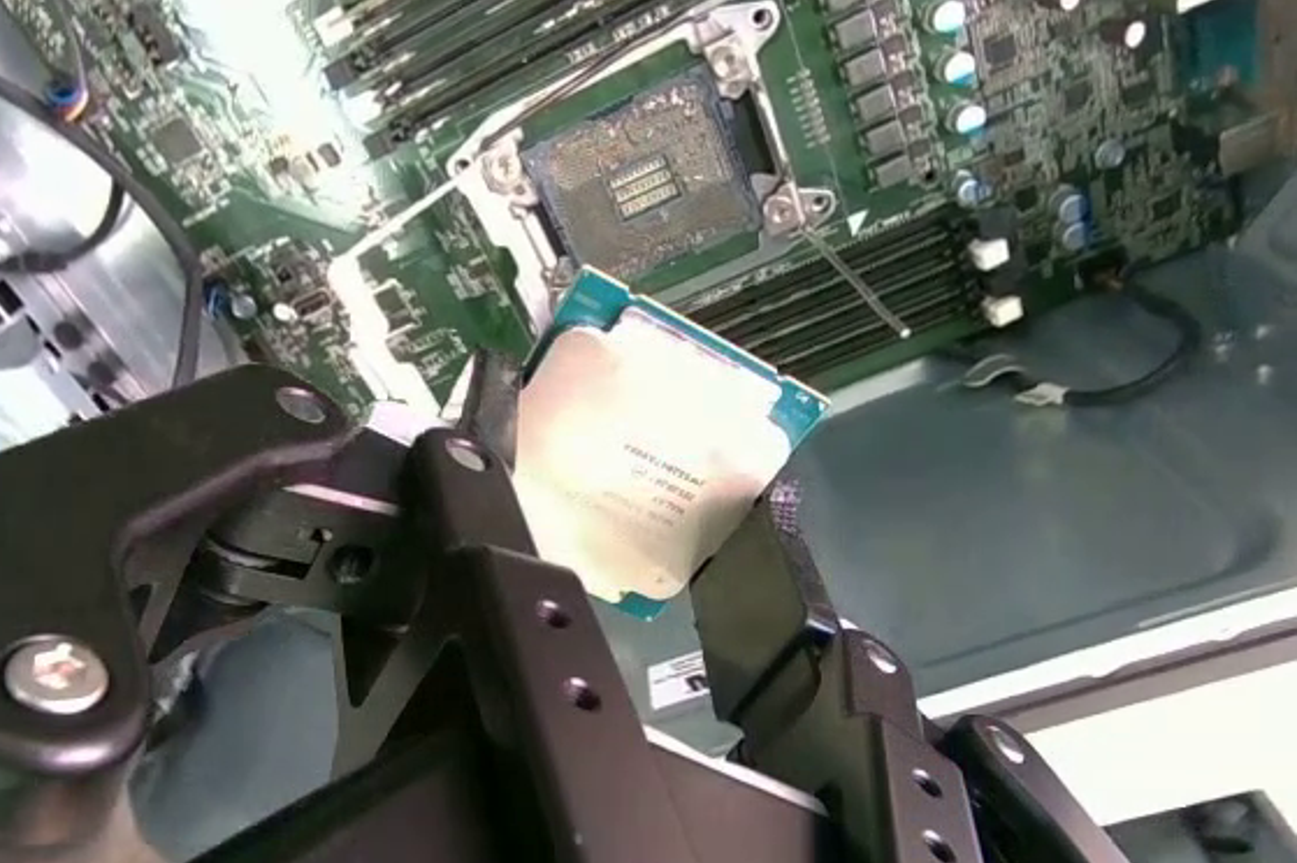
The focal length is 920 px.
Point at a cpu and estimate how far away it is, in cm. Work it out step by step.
Pixel: (662, 467)
Edge pixels: (520, 389), (743, 514)
Span in the image = √((743 - 520)² + (514 - 389)²) = 256 px
Real span ≈ 4.2 cm
Distance = focal length × real span / span in the image = 920 × 4.2 / 256 = 15.1 cm
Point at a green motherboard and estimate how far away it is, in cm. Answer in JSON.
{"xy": [1019, 112], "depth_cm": 26.2}
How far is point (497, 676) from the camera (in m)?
0.08
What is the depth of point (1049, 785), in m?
0.11
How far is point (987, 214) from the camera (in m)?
0.26
